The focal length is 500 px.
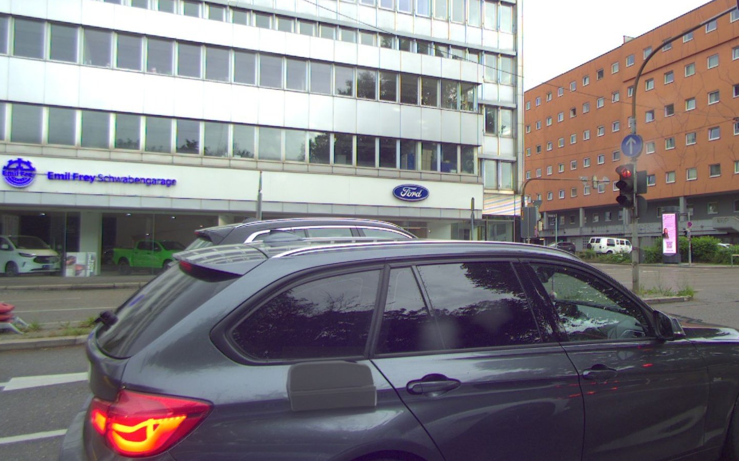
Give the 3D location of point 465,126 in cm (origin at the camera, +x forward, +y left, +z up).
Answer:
(2837, -550, 574)

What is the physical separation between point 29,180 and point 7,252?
4477mm

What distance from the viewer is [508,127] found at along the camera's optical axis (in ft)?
111

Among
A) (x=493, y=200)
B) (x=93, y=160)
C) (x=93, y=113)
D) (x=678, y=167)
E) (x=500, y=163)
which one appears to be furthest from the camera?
(x=678, y=167)

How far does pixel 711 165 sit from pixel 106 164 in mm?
58756

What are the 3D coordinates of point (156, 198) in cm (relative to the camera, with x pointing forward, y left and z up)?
(2321, 955, 137)

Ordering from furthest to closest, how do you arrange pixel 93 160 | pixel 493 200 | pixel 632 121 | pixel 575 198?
1. pixel 575 198
2. pixel 632 121
3. pixel 493 200
4. pixel 93 160

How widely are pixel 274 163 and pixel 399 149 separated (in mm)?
8301

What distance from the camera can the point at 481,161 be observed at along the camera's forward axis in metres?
33.0

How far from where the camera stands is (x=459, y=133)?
1110 inches

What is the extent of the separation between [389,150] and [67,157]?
18.3m

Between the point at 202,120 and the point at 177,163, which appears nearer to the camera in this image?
the point at 177,163

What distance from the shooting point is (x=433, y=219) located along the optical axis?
31450 mm

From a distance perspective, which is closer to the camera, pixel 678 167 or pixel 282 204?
pixel 282 204

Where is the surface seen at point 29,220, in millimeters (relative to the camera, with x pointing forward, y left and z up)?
(34578, 22410, 636)

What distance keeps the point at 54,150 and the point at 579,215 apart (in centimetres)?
6804

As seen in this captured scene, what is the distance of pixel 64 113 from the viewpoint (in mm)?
23714

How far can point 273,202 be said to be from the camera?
81.6ft

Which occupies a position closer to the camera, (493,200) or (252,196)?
(252,196)

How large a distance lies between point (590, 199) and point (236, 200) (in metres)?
60.5

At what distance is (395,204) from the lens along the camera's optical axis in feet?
88.3

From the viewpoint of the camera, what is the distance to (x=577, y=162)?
7356 centimetres

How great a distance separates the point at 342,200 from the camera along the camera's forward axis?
26.0 meters
